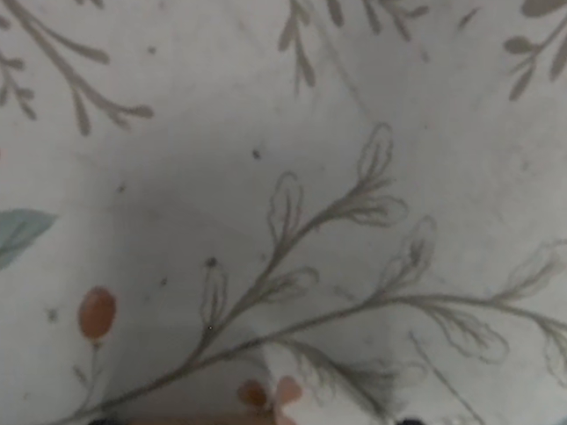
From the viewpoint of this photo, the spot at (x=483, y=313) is 0.108m away.
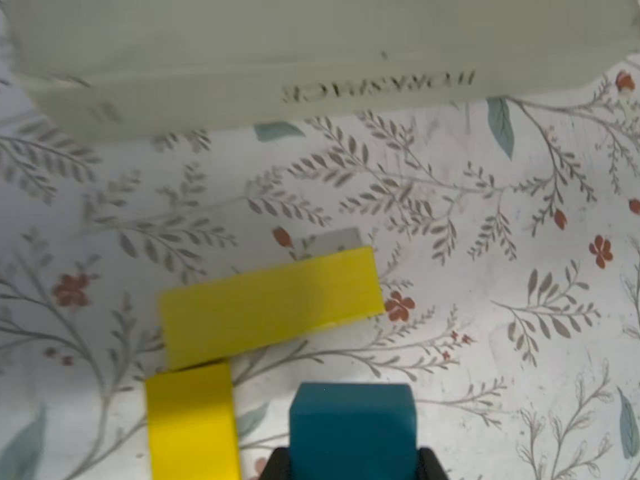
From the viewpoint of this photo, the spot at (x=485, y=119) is 0.202m away.
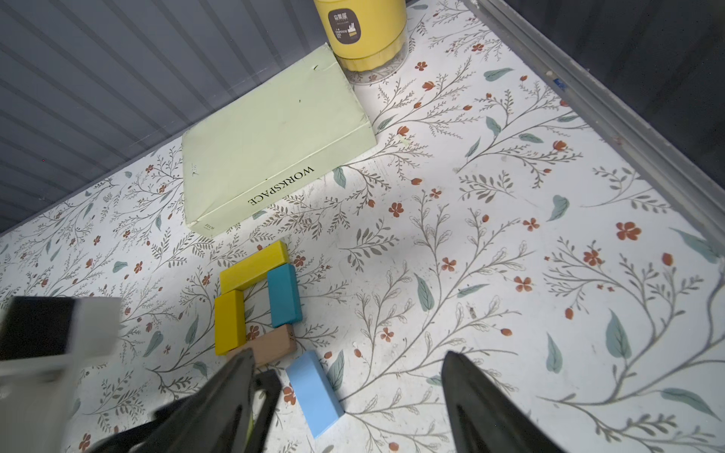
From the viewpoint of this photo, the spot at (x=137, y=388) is 0.311m away.
